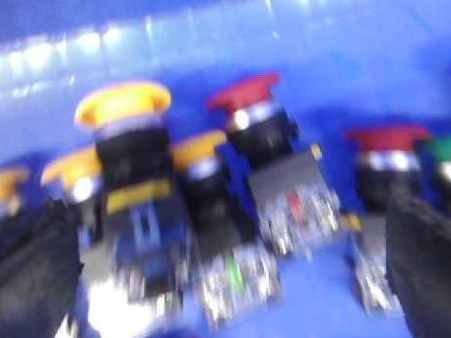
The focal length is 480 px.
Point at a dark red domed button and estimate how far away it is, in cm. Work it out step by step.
Location: (249, 92)
Endpoints: (206, 108), (281, 79)
Size in the image = sqrt((281 - 206)^2 + (108 - 79)^2) = 80 px
Physical size ≈ 3.6 cm
Depth = focal length * physical size / size in the image = 480 * 3.6 / 80 = 21.6 cm
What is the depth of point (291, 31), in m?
0.249
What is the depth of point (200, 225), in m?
0.205
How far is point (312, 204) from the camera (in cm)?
20.8
